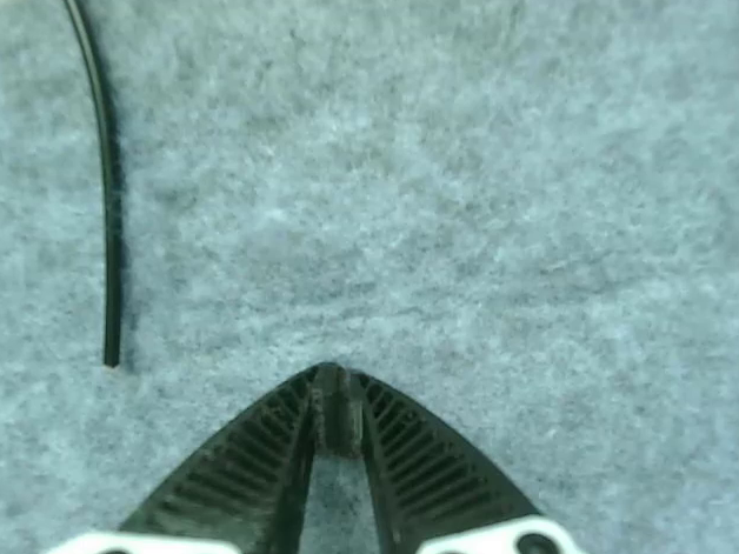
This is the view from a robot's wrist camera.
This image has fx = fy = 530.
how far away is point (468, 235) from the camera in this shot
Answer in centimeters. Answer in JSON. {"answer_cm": 11.4}
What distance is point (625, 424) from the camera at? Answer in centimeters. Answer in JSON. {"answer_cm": 11.4}
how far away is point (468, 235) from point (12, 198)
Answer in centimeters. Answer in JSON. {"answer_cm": 10.1}
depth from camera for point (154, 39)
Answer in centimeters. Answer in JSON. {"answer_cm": 11.5}
